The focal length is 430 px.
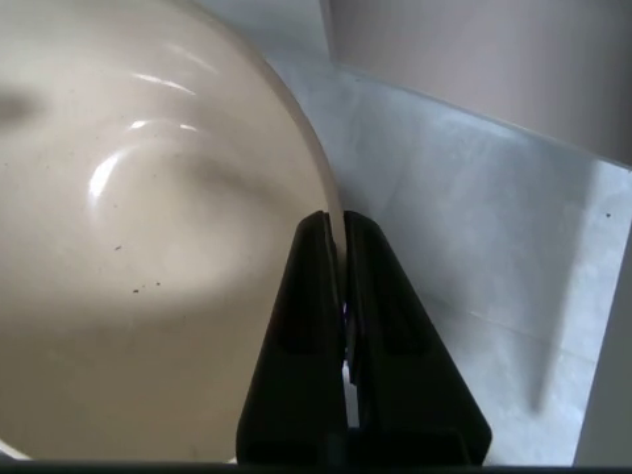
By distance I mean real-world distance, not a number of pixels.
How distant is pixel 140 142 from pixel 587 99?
1.721 feet

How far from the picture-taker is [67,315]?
0.18 m

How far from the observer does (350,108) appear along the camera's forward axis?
66.0 cm

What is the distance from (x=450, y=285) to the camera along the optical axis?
0.66 meters

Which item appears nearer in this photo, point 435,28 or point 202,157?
point 202,157

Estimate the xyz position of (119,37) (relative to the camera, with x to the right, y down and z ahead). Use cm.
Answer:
(-6.8, -6.9, 14.7)

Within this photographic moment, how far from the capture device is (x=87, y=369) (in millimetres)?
174

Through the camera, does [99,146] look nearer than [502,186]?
Yes

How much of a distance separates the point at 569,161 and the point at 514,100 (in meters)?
0.18

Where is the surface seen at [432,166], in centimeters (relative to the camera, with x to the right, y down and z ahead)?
(17.4, -10.6, 65.5)

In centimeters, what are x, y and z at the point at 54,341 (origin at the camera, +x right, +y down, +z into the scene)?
(-10.7, 4.3, 17.4)

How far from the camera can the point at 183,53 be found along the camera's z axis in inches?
5.72

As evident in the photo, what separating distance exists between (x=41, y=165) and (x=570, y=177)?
2.195 feet

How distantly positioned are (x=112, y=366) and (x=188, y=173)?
0.09 metres

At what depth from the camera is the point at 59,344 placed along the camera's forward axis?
0.572 feet

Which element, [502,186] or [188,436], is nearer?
[188,436]

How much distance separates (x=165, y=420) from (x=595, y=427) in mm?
534

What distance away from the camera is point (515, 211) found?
647 mm

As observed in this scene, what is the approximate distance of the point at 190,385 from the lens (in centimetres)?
17.1

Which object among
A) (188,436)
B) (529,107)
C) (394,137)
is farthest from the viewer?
(394,137)

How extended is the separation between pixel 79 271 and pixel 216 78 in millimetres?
105

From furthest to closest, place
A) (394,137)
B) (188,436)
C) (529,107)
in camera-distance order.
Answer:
(394,137), (529,107), (188,436)

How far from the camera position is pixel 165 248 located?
19.1 centimetres
